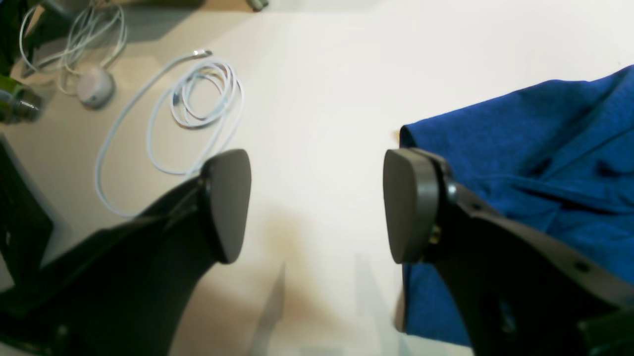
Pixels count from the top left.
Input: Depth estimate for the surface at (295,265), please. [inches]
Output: 9.9
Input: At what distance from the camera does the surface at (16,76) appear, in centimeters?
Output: 58.1
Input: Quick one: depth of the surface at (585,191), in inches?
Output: 7.0
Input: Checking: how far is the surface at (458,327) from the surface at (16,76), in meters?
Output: 0.933
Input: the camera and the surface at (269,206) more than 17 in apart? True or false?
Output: false
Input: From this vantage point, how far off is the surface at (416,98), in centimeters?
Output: 24.6
